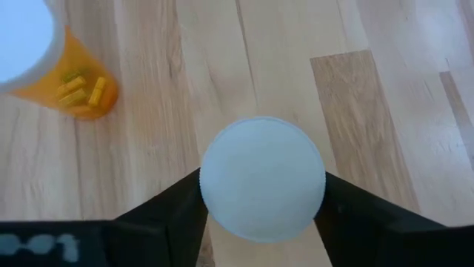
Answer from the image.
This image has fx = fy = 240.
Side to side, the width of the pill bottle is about 44 mm.
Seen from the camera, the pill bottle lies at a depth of 82 mm.
